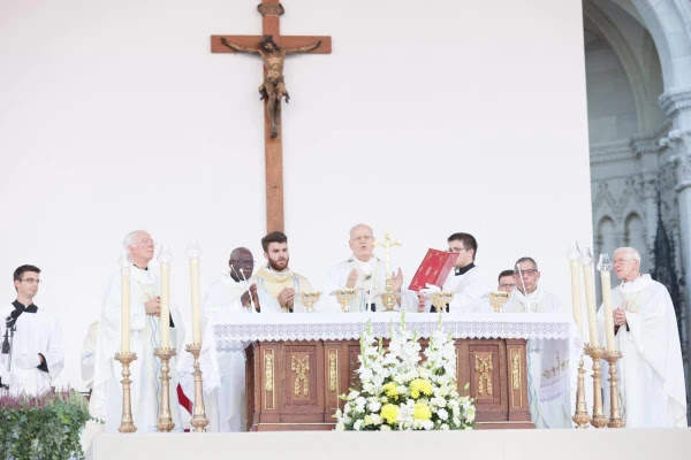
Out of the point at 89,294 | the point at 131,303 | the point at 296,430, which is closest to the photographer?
the point at 296,430

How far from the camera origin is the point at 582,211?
2351cm

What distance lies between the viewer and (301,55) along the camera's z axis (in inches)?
935

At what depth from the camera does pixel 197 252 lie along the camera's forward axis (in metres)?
14.7

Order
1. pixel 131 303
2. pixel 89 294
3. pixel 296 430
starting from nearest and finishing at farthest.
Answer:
pixel 296 430, pixel 131 303, pixel 89 294

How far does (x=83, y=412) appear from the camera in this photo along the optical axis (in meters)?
16.0

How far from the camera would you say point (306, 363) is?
15.3m

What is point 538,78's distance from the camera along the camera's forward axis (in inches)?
942

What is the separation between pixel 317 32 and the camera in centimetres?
2390

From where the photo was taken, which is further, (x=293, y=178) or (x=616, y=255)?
(x=293, y=178)

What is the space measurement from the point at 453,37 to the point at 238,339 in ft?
30.9

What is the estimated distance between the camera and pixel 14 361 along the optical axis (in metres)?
20.1

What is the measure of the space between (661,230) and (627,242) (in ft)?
4.22

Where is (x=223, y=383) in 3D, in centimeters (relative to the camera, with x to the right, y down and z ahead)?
(-82, 104, 1781)

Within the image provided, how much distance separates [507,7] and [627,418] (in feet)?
20.4

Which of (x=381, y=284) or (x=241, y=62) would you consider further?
(x=241, y=62)

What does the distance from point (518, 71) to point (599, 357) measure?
9.62m

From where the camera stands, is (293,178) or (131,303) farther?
(293,178)

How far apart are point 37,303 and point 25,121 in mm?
1659

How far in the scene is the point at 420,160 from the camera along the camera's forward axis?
23.6 m

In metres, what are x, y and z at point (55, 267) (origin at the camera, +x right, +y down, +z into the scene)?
(-2.51, 0.32, 22.78)

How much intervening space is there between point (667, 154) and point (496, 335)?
13476 mm

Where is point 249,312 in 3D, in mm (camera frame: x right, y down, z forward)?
(-600, 514, 16374)
